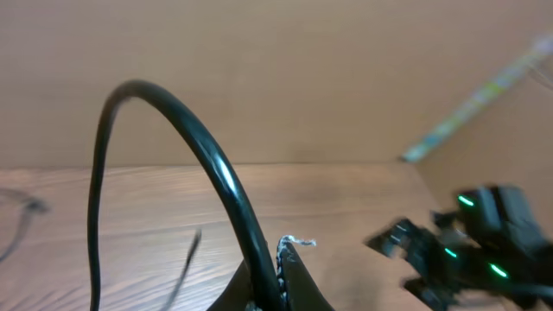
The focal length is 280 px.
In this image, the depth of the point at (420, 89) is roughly 72 centimetres.
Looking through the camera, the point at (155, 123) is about 58 centimetres away.
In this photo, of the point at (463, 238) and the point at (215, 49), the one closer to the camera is the point at (463, 238).
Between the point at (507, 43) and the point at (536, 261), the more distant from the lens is the point at (507, 43).
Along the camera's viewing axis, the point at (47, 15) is 38 centimetres out.
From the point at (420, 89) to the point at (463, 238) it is 46 centimetres.
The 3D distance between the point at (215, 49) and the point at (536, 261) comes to 51 centimetres.
